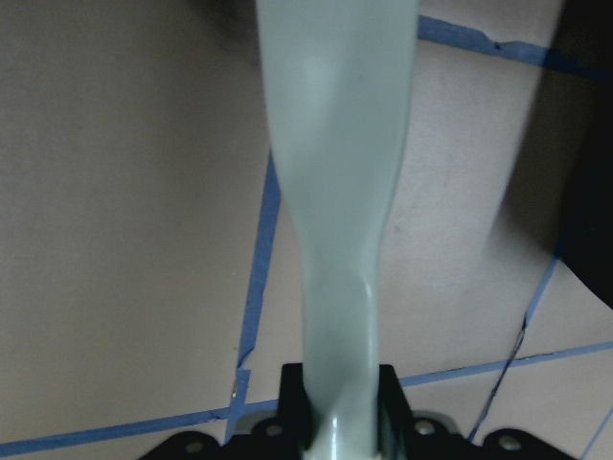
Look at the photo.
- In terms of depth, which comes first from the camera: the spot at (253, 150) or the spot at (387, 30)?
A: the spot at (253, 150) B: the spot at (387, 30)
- B
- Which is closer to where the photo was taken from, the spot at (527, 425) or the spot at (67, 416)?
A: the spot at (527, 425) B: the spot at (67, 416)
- B
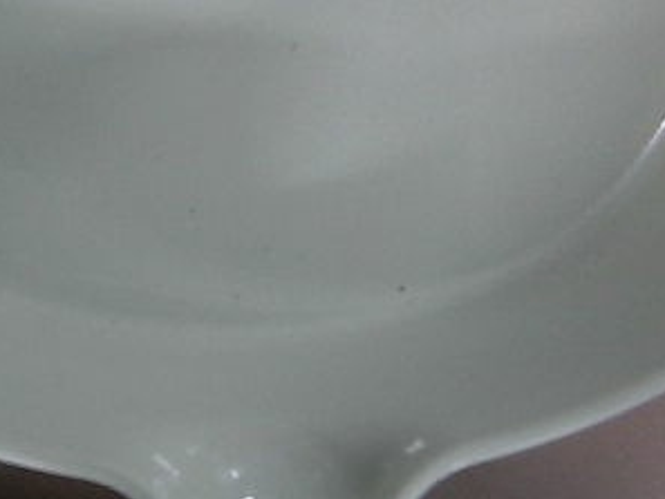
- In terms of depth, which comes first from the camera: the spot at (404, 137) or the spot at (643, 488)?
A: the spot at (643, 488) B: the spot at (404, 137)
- B
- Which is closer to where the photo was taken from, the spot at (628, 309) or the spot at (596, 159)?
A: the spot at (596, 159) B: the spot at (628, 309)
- B
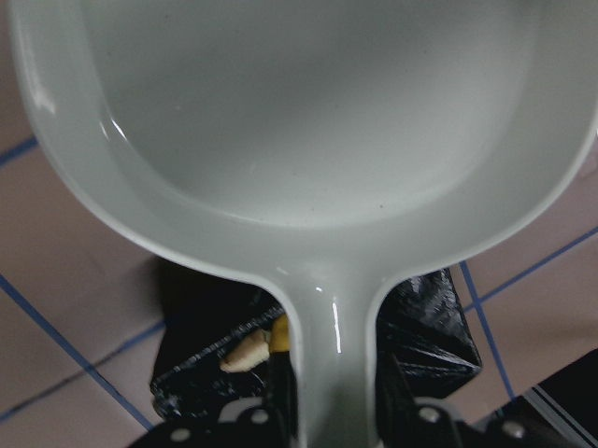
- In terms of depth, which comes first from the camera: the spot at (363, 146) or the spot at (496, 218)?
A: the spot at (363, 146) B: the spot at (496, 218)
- B
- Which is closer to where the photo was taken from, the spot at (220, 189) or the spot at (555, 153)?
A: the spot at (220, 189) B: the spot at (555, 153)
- B
